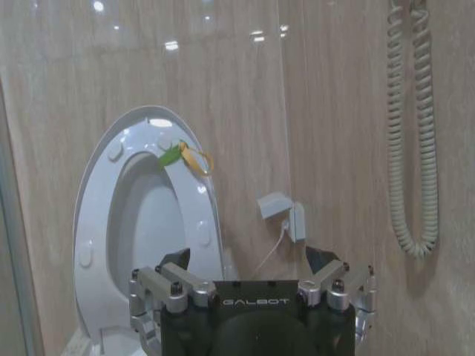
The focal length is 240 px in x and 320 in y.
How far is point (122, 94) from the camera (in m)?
0.919
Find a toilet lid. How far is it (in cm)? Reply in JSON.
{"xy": [142, 211], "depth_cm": 69.9}
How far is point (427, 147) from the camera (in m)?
0.311
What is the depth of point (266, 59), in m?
0.954
